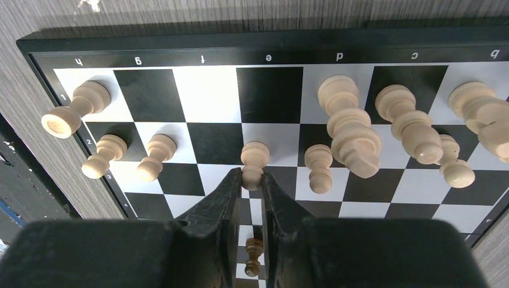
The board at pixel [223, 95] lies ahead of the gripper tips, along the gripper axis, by 2.2 cm.
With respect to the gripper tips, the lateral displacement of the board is 1.4 cm to the left.
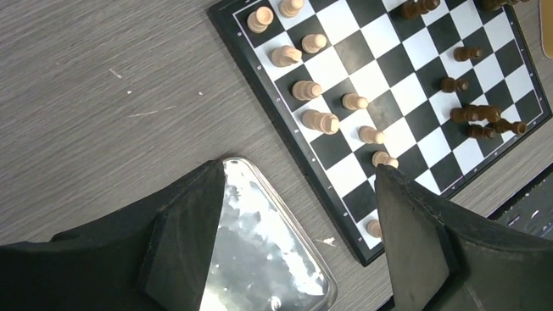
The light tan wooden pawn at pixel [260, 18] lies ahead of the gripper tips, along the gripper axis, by 15.9 cm.
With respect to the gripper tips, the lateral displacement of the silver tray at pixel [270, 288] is 2.9 cm to the left.
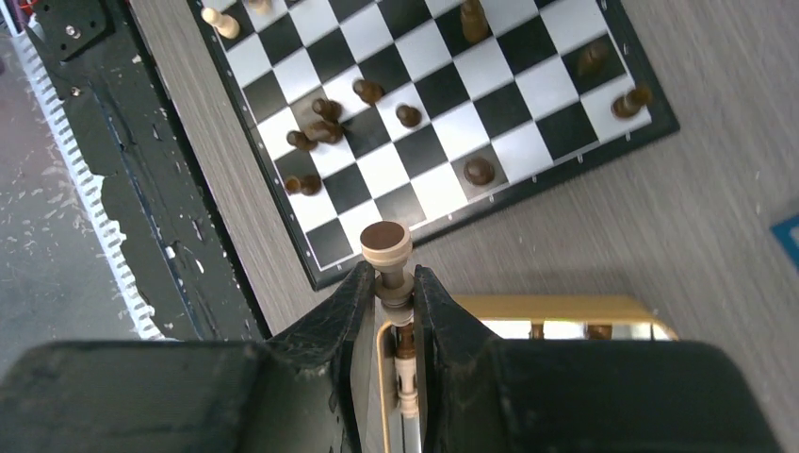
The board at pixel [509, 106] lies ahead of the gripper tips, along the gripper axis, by 15.9 cm.
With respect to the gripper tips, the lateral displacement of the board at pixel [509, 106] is 7.6 cm to the right.
